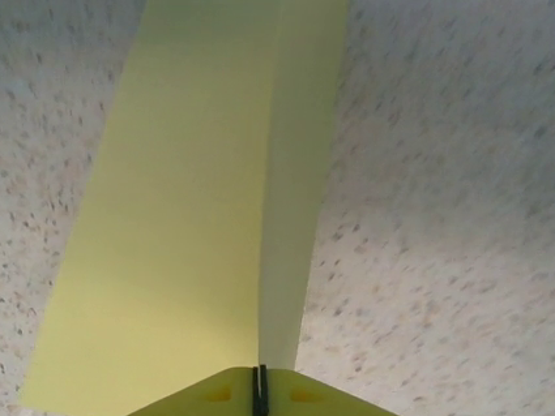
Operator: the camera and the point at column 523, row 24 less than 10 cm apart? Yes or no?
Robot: No
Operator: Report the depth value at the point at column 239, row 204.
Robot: Maybe 23.5 cm.
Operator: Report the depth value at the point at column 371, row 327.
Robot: 23.7 cm or so.
